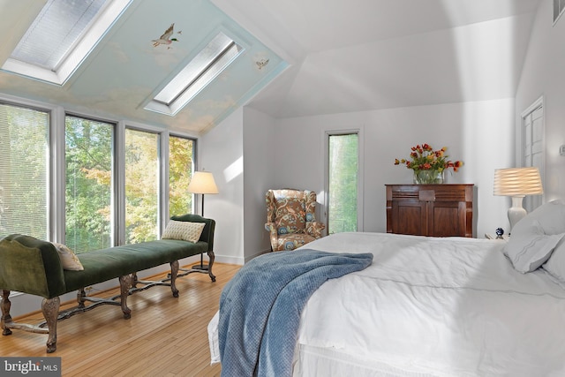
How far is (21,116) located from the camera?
3.19m

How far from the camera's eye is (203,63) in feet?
13.7

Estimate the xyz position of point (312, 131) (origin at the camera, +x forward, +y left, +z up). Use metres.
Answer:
(5.72, -0.48, 0.93)

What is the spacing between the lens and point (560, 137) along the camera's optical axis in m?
2.78

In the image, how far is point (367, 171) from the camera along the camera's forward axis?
211 inches

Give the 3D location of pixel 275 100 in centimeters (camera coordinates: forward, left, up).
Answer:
(533, 10, 135)

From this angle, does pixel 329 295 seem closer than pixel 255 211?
Yes

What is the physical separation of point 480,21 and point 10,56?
4.45 m

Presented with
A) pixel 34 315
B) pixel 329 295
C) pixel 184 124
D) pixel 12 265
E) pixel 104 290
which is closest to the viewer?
pixel 329 295

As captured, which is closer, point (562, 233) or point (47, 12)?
point (562, 233)

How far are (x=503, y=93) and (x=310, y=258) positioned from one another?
13.4 ft

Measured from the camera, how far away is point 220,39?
3914 millimetres

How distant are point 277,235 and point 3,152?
3159mm

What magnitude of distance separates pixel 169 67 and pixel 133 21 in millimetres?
746

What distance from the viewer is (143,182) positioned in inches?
175

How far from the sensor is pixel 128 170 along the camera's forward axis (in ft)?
13.9

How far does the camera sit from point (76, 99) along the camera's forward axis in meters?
3.49

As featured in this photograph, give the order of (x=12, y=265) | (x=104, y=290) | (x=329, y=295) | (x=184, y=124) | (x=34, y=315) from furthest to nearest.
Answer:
(x=184, y=124)
(x=104, y=290)
(x=34, y=315)
(x=12, y=265)
(x=329, y=295)

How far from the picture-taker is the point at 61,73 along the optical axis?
3.21m

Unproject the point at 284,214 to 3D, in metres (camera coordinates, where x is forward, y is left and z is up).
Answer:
(5.21, -0.03, -0.40)

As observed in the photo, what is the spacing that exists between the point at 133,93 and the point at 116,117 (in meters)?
0.45

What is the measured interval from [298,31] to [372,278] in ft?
10.5

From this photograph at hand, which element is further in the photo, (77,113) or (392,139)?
(392,139)
